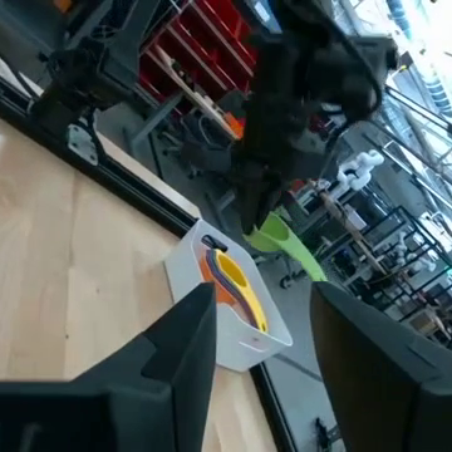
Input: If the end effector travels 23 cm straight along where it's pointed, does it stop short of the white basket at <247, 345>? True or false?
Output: True
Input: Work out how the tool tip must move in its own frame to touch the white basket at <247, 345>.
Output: Right 1.9 cm, down 25.1 cm, forward 31.7 cm
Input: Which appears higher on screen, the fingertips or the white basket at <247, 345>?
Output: The fingertips
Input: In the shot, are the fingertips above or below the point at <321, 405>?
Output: Above
